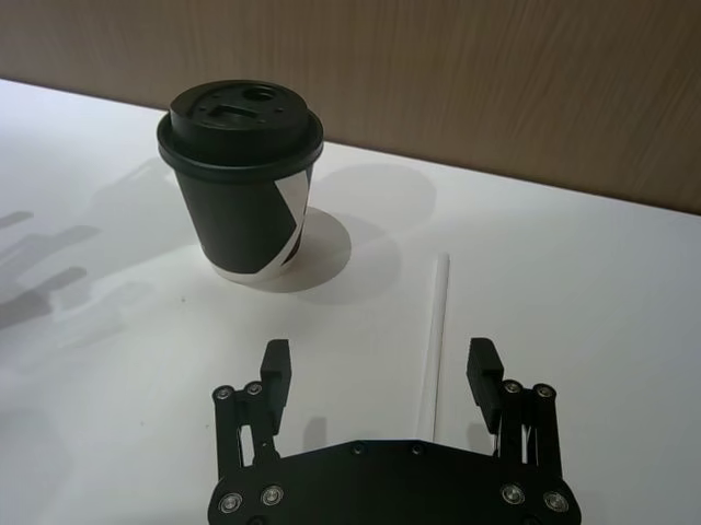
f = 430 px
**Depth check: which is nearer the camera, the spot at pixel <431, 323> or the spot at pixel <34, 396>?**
Pretty sure it's the spot at pixel <34, 396>.

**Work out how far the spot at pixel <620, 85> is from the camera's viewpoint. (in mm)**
Looks like 339 millimetres.

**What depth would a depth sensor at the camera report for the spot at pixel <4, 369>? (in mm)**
It's about 224 millimetres away.

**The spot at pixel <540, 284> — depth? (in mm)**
Estimated at 310 millimetres.

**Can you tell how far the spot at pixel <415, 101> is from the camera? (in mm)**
I'd say 383 millimetres.

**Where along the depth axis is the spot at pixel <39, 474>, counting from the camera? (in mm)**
190 millimetres, roughly.

